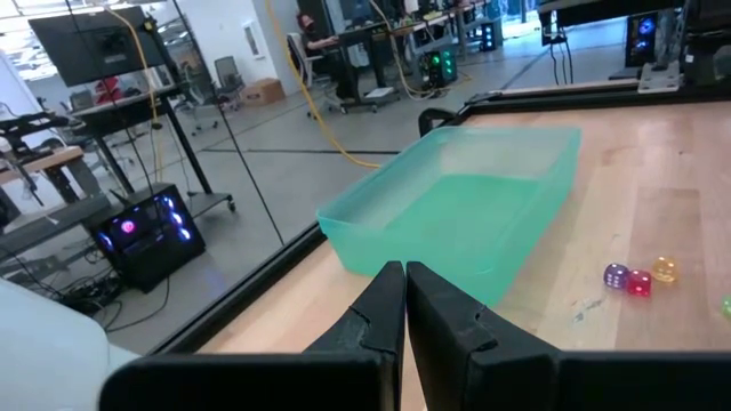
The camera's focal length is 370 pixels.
What distance separates pixel (232, 172) from the camera in meters? Answer: About 3.6 m.
What is the Euclidean distance between pixel (232, 172) and pixel (611, 204) in meters? Answer: About 3.6 m.
the depth at pixel (267, 260) in meters? Answer: About 0.4 m.
